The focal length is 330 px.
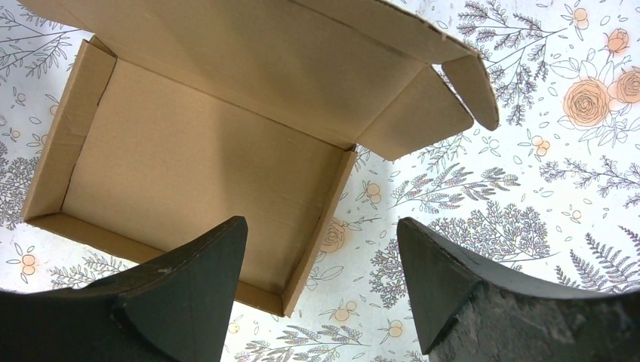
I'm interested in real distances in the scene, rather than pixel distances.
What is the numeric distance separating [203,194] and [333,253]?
115 mm

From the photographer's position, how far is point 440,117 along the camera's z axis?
125 mm

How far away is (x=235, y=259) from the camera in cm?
13.2

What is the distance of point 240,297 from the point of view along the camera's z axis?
238 millimetres

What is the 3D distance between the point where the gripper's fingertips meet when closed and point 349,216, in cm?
11.8

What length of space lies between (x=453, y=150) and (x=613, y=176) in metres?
0.142

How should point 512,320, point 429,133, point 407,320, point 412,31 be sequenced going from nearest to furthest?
point 512,320, point 412,31, point 429,133, point 407,320

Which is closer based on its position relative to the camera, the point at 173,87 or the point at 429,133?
the point at 429,133

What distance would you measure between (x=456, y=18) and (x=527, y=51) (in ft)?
0.215

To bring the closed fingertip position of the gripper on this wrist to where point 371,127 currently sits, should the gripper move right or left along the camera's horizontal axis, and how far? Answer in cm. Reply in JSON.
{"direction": "right", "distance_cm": 2.7}

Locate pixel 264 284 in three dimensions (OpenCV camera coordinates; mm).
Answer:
(-47, 81, 264)

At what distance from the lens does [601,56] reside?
26.6 cm

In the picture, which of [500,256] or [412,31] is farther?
[500,256]

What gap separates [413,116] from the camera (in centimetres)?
13.7

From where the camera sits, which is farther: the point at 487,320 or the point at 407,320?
the point at 407,320

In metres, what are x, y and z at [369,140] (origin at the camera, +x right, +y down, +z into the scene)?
(0.029, -0.027, 0.202)

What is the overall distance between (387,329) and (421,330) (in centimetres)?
17.1

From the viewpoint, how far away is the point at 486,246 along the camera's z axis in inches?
10.70

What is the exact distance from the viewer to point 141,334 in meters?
0.065

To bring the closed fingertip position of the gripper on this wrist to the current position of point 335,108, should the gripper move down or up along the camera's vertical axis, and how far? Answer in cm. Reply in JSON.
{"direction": "up", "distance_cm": 5.9}

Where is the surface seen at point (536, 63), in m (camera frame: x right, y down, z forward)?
(0.175, -0.099, 0.265)

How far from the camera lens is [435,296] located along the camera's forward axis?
0.329 feet

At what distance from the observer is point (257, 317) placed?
0.267 meters

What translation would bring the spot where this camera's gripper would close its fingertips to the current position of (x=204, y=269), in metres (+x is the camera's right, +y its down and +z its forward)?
(-0.035, 0.007, -0.051)

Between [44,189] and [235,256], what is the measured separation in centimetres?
19.1

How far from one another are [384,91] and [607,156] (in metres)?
0.259

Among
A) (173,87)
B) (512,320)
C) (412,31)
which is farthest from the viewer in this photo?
(173,87)
